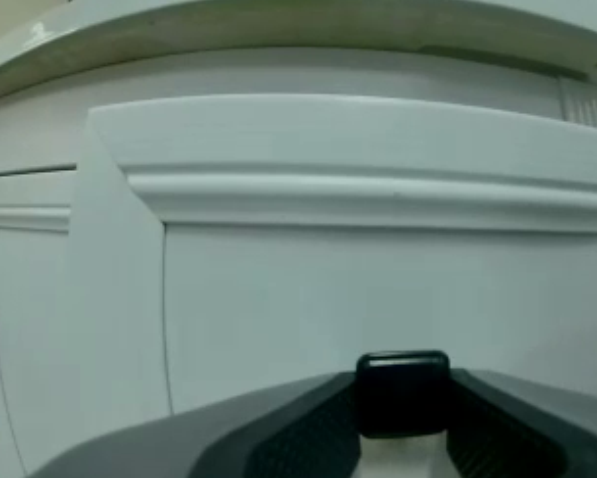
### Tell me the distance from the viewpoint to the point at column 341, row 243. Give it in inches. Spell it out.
Five inches.

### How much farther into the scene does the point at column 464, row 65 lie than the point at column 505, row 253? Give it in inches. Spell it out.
Three inches.

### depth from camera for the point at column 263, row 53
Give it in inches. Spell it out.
Eight inches.

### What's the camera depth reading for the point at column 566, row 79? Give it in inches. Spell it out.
Six inches.

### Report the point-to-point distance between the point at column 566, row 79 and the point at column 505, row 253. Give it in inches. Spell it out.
Eight inches.

